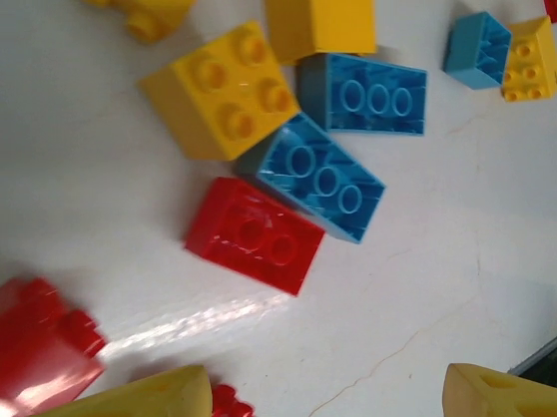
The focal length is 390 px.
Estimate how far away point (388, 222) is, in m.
0.229
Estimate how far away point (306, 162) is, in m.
0.162
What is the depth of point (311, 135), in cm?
16.1
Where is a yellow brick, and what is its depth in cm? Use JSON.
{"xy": [223, 91], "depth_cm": 11.6}
